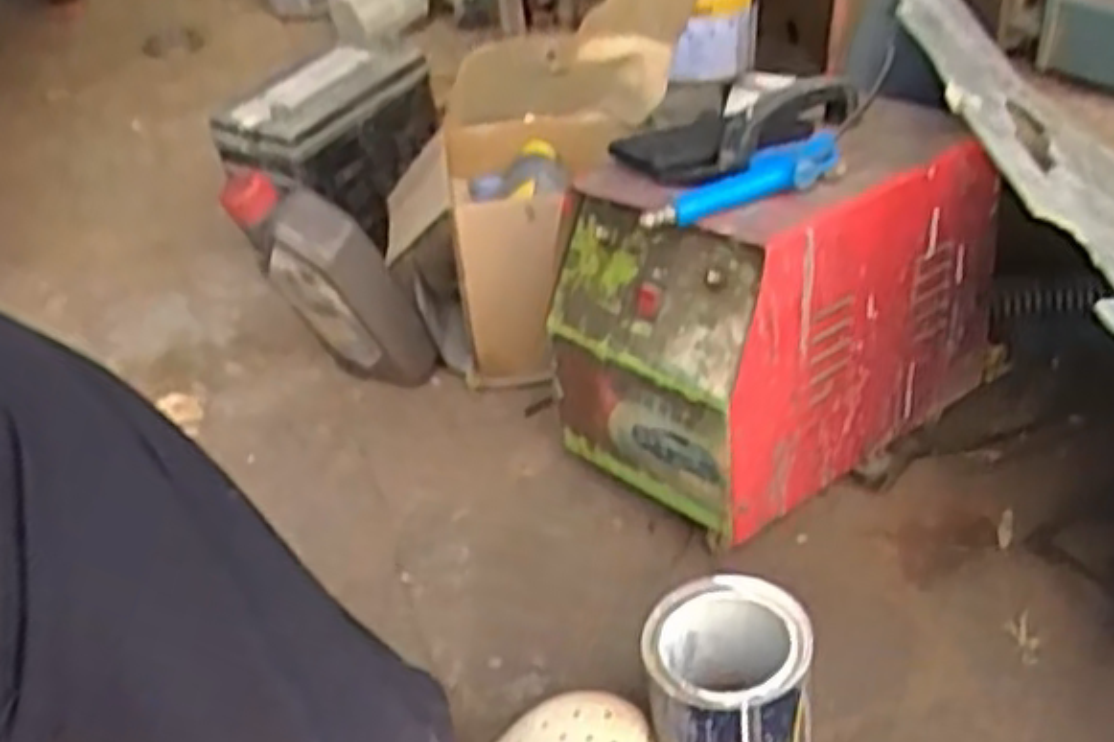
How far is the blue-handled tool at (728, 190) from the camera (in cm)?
87.6
